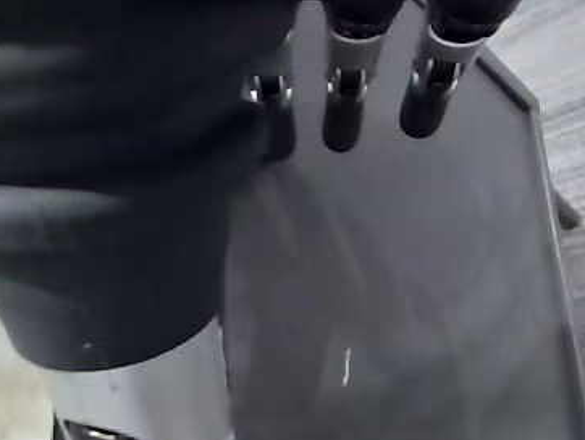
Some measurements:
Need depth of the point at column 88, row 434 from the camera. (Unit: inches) 2.3 in
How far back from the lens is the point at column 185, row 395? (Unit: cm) 6.1 cm
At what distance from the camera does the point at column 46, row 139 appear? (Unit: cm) 4.5 cm
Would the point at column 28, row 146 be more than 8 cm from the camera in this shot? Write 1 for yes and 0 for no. 0
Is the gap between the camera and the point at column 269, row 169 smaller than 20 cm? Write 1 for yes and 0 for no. 1
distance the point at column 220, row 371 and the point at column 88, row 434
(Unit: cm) 1.8 cm
